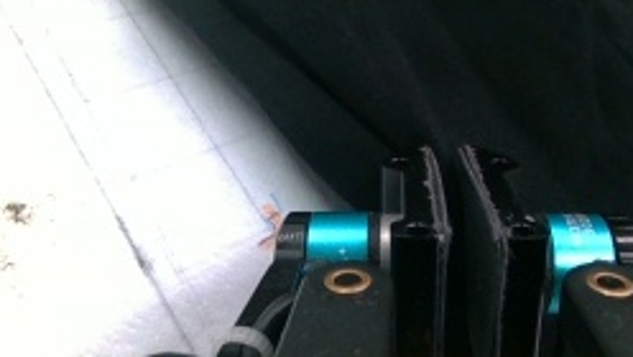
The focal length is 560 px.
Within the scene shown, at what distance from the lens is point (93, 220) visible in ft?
0.395

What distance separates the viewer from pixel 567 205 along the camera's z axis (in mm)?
128

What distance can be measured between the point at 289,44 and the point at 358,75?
0.059 feet

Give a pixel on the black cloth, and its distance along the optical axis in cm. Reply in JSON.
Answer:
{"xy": [567, 26], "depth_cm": 16.6}

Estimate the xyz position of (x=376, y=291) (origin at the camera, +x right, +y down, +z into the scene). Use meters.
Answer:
(0.008, 0.014, 0.068)

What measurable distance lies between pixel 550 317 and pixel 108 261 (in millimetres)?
84

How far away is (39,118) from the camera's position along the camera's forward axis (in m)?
0.132

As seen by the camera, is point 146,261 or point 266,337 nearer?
point 266,337

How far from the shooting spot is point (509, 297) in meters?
0.075

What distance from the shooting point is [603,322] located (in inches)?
2.36

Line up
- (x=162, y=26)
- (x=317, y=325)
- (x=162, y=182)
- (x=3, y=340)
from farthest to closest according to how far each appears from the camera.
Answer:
(x=162, y=26) → (x=162, y=182) → (x=3, y=340) → (x=317, y=325)

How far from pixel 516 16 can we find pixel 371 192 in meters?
0.091

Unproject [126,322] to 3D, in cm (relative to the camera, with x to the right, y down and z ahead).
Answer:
(-3.5, 2.7, 11.1)

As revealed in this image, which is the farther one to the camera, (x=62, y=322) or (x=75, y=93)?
(x=75, y=93)

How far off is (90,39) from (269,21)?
48 mm

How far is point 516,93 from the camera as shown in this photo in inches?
6.06

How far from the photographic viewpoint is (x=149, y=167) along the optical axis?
13.0 cm

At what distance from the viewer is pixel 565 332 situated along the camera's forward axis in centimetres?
6.8
